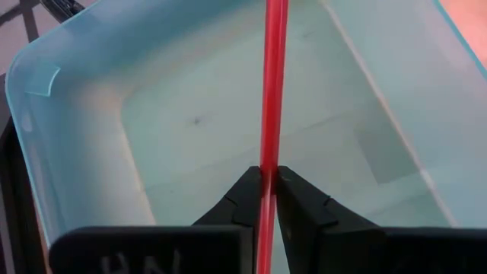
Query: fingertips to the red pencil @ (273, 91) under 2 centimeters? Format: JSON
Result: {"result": false}
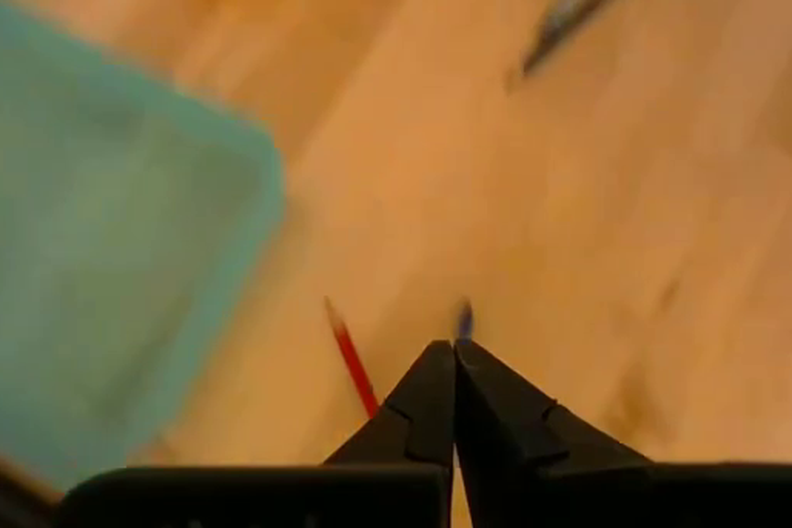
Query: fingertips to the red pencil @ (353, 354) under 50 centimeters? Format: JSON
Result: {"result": true}
